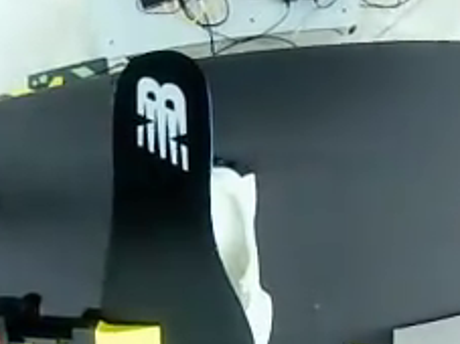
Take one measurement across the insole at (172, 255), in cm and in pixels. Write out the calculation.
Real span ≈ 6.9 cm
Endpoints: (106, 268), (219, 247)
Apparent span = sqrt((219 - 106)^2 + (268 - 247)^2) = 115 px
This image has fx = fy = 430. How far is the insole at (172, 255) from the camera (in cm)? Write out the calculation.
Distance = focal length * real span / apparent span = 430 * 6.9 / 115 = 25.8 cm
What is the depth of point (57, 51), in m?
1.332
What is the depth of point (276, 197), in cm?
55.7
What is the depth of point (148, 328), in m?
0.241
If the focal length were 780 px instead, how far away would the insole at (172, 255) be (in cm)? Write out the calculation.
Distance = focal length * real span / apparent span = 780 * 6.9 / 115 = 46.8 cm
